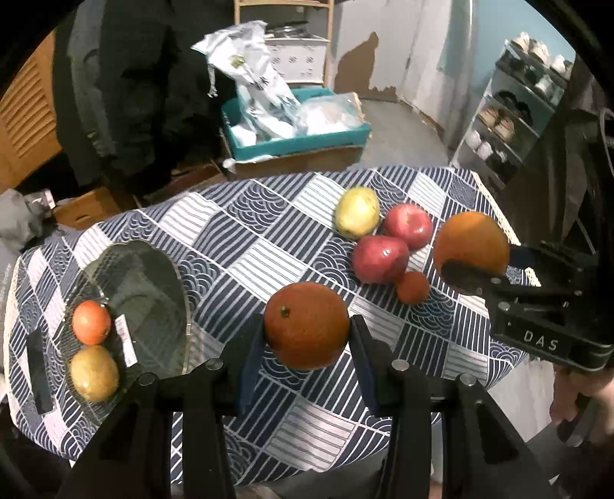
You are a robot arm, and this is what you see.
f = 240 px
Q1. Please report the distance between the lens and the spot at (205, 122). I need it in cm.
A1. 50 centimetres.

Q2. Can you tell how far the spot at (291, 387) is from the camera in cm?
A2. Maybe 22 centimetres.

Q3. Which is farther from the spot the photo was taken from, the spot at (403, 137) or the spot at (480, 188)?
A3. The spot at (403, 137) is more distant.

